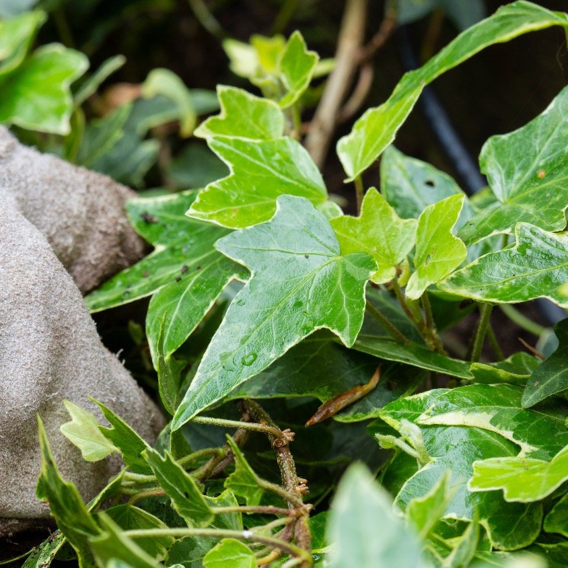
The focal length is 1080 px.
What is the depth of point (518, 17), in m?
0.365
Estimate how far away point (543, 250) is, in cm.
36.2
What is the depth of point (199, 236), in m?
0.451
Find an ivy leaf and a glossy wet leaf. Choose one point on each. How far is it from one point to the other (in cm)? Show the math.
Ivy leaf: pixel (555, 165), depth ~ 40.5 cm
Glossy wet leaf: pixel (280, 299), depth ~ 37.3 cm
Offset across the image ~ 11.7 cm
Depth offset = 40.5 - 37.3 = 3.2 cm
Straight-line distance = sqrt(offset across the image**2 + depth offset**2) = sqrt(11.7**2 + 3.2**2) = 12.1 cm
